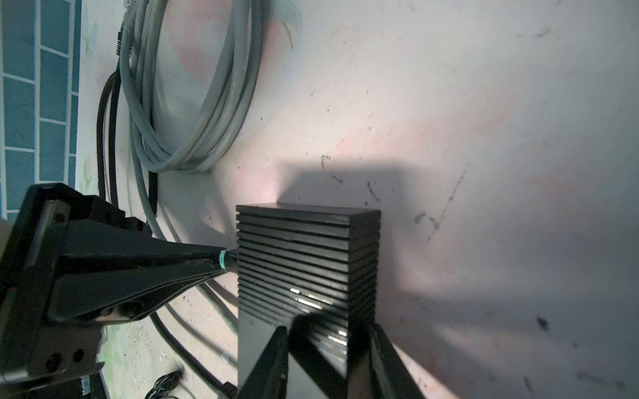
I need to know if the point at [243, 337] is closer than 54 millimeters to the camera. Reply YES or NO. NO
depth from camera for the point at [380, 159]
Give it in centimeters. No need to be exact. 10 centimeters
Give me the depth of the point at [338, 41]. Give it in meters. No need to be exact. 0.11 meters
